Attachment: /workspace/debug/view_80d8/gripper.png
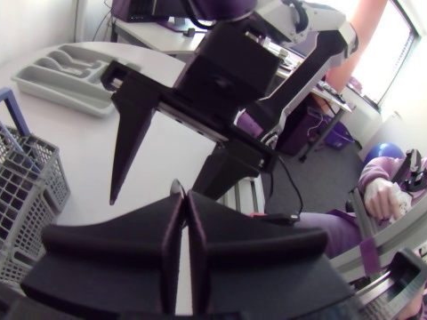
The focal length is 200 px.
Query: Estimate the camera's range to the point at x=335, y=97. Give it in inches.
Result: 59.7
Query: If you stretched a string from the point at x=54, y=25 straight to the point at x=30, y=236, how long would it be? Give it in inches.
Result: 44.3
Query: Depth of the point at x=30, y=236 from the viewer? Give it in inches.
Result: 6.6
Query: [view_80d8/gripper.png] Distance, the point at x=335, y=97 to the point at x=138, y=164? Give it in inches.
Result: 70.3
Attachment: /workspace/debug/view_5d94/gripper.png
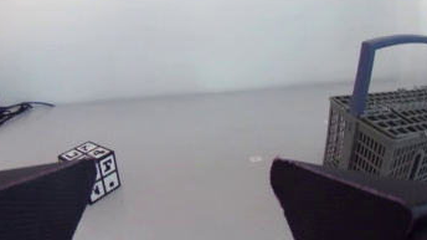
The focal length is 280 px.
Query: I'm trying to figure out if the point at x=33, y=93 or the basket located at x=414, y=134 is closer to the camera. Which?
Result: basket located at x=414, y=134
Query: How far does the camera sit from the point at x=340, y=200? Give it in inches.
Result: 2.7
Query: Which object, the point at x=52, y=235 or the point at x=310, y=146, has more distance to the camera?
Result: point at x=310, y=146
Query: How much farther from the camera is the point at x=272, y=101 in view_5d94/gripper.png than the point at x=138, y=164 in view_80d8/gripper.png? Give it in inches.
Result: 13.6
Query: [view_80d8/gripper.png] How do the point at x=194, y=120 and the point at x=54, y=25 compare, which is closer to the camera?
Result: point at x=194, y=120
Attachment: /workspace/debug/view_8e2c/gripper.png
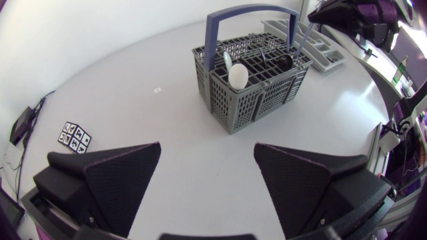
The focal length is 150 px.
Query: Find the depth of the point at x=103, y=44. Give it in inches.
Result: 20.0
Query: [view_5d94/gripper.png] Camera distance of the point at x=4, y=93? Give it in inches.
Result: 28.0
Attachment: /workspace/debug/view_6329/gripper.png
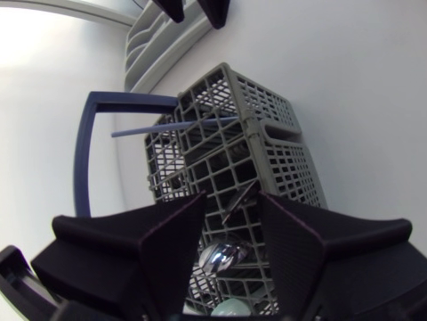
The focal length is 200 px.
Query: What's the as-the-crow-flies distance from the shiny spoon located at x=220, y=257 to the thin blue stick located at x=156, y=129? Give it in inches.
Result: 4.2
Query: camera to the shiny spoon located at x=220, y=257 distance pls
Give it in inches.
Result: 4.7
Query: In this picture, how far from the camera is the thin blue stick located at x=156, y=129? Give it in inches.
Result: 6.2
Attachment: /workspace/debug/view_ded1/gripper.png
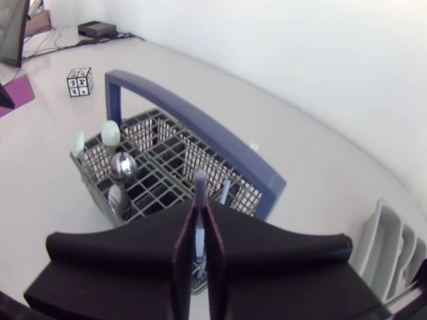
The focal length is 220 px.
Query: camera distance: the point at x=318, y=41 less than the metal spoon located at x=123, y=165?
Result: No.
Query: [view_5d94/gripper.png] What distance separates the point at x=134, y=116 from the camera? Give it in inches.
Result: 25.9
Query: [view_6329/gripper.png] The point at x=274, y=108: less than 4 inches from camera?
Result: No.
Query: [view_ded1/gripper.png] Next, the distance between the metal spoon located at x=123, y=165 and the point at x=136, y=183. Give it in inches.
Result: 0.9
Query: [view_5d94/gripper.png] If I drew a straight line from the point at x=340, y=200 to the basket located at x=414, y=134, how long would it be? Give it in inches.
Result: 10.0
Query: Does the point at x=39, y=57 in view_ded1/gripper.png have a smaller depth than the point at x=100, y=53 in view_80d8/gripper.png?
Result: No.
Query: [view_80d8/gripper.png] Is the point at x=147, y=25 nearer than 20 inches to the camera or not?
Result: No.
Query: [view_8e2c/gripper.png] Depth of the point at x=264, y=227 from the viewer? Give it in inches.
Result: 7.1
